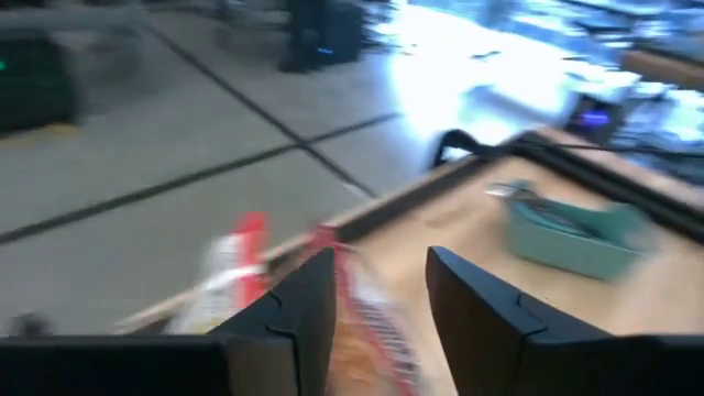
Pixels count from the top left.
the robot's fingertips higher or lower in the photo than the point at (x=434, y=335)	higher
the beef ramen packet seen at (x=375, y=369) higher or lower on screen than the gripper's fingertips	lower
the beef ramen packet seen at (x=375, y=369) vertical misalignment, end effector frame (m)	down: 0.081
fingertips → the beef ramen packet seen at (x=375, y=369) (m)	0.089
